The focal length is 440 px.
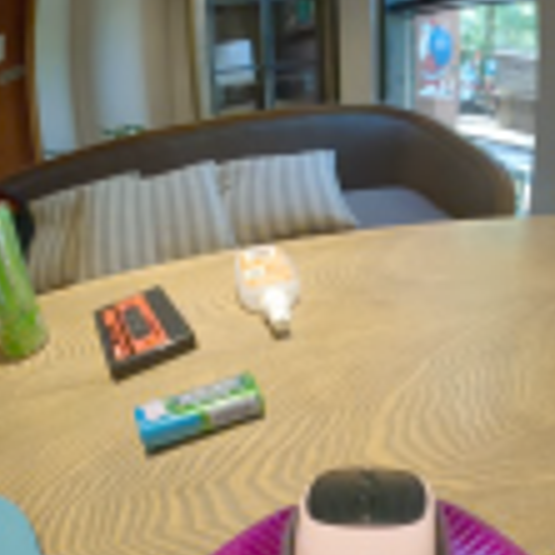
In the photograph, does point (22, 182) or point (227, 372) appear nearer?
point (227, 372)

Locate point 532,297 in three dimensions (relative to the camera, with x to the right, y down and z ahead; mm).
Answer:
(245, 13, 374)

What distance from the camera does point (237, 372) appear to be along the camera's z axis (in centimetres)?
32.6

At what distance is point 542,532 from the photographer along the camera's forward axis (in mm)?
163

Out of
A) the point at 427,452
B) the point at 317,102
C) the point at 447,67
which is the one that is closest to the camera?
the point at 427,452

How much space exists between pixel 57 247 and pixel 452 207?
1153 mm

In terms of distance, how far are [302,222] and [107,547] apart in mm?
965

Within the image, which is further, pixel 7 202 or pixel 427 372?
pixel 7 202

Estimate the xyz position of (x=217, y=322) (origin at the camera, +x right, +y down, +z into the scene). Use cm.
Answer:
(-5.5, 3.9, 39.6)

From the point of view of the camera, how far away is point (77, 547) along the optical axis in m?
0.194

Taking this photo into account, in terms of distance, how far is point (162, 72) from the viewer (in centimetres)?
247.8

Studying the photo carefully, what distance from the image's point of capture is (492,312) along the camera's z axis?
0.358 m

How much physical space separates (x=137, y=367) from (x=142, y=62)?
2631mm

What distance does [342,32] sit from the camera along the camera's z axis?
227.1cm

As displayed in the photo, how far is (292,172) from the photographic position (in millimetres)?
1239

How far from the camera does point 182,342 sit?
35.2 centimetres

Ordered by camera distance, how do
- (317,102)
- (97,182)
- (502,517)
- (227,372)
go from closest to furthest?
(502,517) < (227,372) < (97,182) < (317,102)

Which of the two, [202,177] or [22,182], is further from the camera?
[22,182]

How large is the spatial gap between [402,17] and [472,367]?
2.209 meters

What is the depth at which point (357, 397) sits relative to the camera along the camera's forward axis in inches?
11.18

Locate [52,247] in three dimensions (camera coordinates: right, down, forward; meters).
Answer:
(-0.692, -0.114, 1.206)

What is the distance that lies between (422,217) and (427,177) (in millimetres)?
205

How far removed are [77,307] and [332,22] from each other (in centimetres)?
247.8
